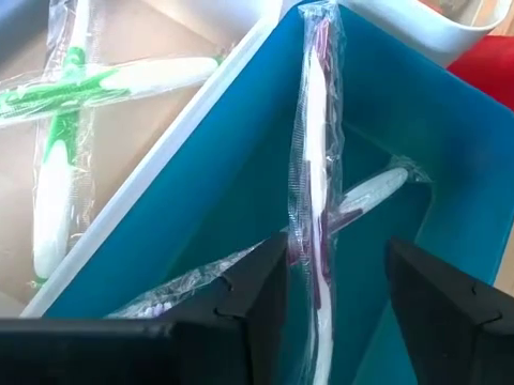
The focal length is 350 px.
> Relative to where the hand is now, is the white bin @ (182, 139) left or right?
Left
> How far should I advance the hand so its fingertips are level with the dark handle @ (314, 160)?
Around 39 mm
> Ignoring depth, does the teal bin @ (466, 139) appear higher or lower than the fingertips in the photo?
Higher
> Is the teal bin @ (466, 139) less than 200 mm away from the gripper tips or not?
Yes
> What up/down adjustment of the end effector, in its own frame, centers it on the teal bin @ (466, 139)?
Up 22 mm
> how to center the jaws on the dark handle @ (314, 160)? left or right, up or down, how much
Left 8 mm, up 21 mm
